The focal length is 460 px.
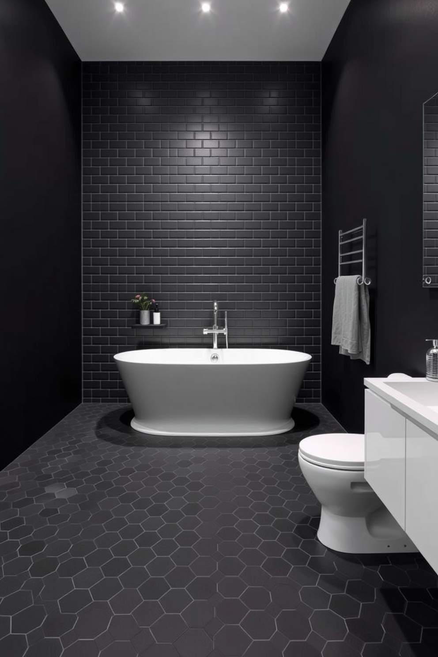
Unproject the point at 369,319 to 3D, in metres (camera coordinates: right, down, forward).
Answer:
(1.10, -0.07, 3.37)

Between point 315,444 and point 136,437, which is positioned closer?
point 315,444

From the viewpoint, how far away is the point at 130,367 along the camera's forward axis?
3910mm

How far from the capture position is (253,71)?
16.3 feet

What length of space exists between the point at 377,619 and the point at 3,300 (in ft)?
9.45

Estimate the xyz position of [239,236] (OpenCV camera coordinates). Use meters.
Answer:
(0.22, -1.00, 5.06)

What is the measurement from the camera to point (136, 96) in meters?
5.00

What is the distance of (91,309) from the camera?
5109 millimetres

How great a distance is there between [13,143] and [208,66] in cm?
256

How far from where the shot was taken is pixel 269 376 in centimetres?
387

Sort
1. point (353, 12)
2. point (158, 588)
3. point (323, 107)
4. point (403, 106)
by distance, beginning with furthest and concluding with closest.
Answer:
1. point (323, 107)
2. point (353, 12)
3. point (403, 106)
4. point (158, 588)

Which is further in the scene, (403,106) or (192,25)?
(192,25)

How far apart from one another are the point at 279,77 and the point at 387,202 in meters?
2.72

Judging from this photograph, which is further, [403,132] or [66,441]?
[66,441]

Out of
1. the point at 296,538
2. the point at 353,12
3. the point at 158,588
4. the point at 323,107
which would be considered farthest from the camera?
the point at 323,107

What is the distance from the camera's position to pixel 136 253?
5.09 m

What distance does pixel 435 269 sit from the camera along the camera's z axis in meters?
2.37

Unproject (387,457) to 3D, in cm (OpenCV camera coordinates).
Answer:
(65, 49, 178)

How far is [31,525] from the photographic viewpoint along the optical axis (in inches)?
97.2

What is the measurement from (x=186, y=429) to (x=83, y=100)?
12.2 ft

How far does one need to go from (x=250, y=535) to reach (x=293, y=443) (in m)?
1.50

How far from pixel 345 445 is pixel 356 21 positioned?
3.36 metres

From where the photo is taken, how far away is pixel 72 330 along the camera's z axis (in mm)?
4785
